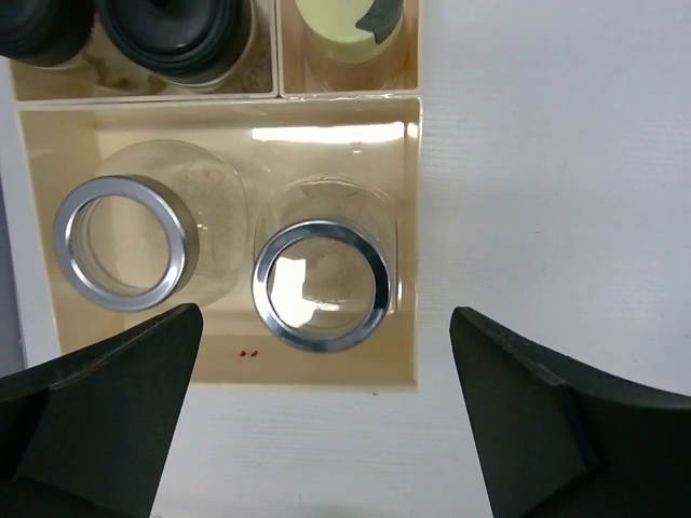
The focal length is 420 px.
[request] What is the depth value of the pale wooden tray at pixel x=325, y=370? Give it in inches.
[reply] 10.5
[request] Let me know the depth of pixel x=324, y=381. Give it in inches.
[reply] 10.0
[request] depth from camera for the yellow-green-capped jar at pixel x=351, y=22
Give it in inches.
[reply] 6.9
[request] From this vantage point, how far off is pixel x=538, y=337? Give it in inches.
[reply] 12.3
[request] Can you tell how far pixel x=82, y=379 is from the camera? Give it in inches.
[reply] 3.3
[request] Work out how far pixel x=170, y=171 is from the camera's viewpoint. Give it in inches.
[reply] 11.9
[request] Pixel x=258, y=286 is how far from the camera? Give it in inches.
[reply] 8.2
